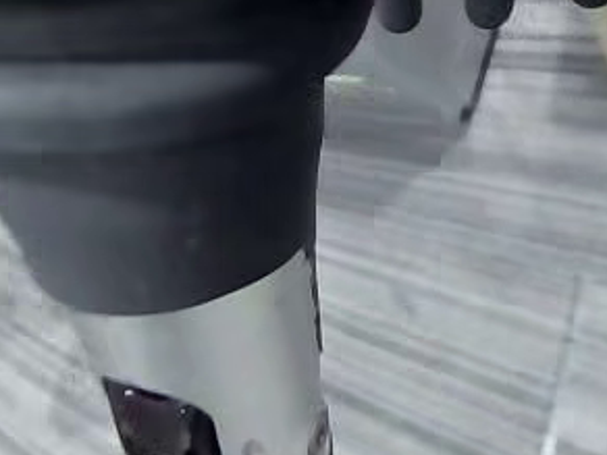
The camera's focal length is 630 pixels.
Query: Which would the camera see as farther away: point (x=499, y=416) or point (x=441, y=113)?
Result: Point (x=441, y=113)
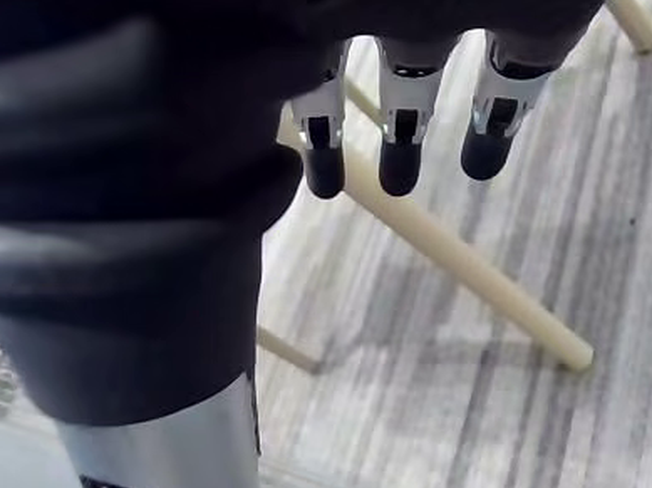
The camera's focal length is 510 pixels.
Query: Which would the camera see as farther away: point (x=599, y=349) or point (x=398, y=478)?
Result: Point (x=398, y=478)
